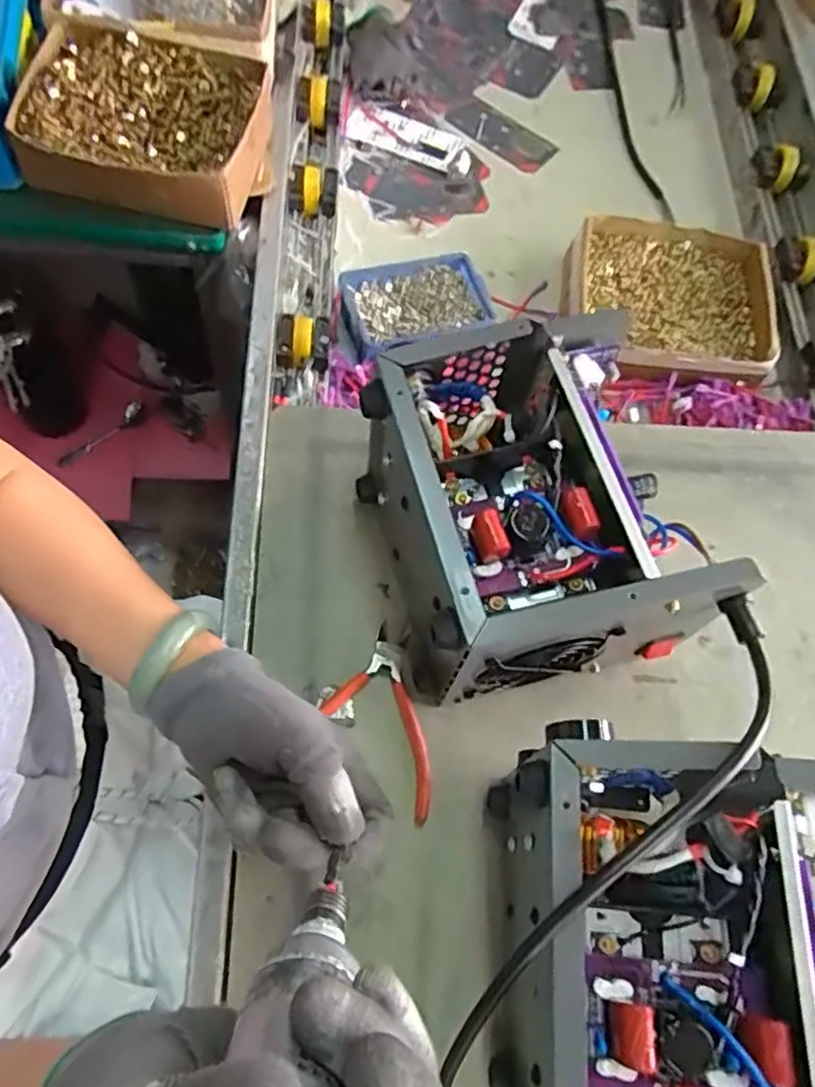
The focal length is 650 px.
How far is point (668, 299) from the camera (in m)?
0.688
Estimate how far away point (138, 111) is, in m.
0.613
